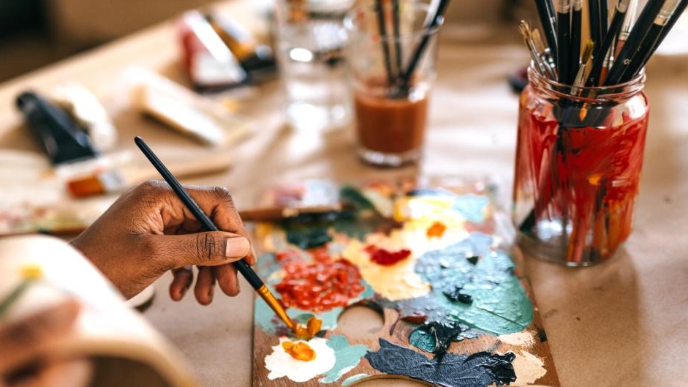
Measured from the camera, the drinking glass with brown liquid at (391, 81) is 111.4 centimetres away.
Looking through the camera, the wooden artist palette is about 94.2 centimetres away.
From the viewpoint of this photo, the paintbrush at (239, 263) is 92.3 centimetres away.
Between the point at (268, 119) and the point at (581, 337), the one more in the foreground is the point at (581, 337).
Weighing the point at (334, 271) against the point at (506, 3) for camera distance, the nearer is the point at (334, 271).
